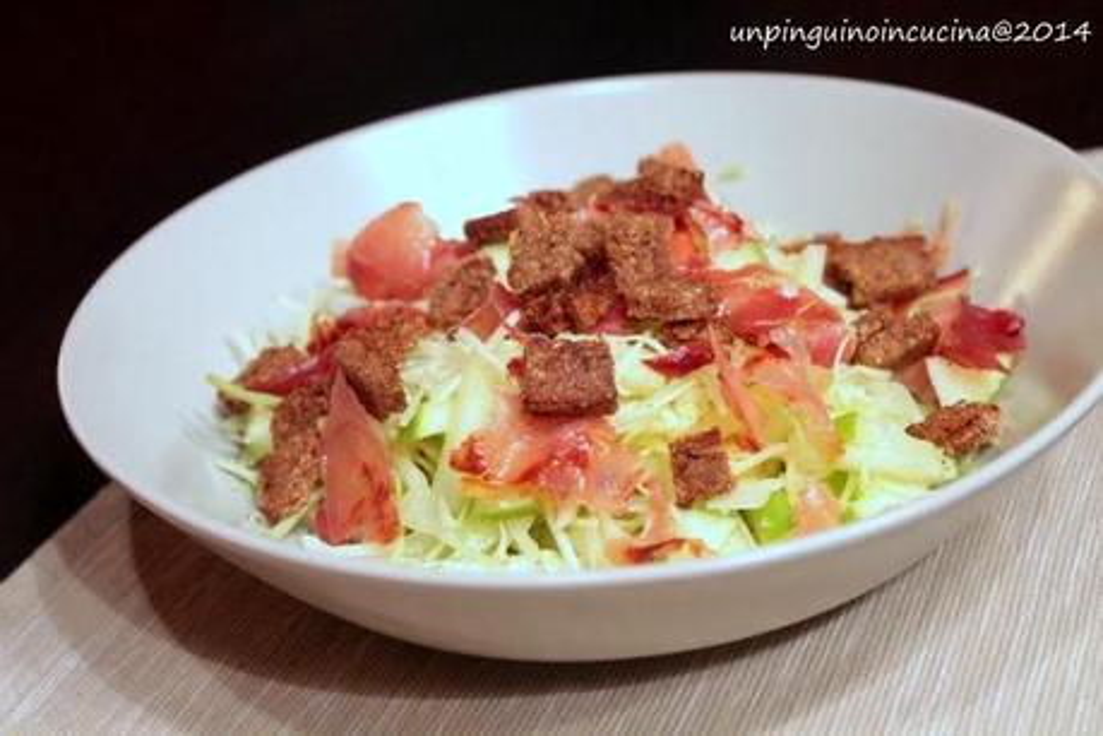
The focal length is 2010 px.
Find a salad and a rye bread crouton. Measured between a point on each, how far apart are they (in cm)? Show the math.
Salad: at (616, 383), depth ≈ 41.1 cm
Rye bread crouton: at (380, 359), depth ≈ 42.4 cm
Difference in the image plane ≈ 4.9 cm
Depth difference = 42.4 - 41.1 = 1.3 cm
Distance = √(difference in the image plane² + depth difference²) = √(4.9² + 1.3²) = 5.1 cm
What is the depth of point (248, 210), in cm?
49.7
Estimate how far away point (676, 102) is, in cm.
52.3
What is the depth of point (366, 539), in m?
0.410
